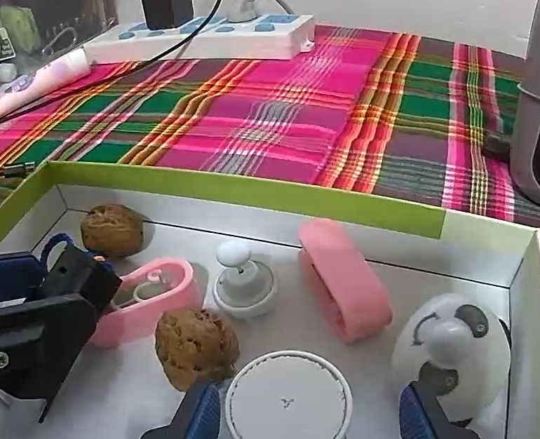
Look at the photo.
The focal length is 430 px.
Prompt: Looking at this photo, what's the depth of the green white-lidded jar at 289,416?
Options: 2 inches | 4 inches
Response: 4 inches

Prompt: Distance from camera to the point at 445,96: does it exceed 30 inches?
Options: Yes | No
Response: No

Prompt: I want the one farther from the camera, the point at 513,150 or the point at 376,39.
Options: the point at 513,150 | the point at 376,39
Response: the point at 376,39

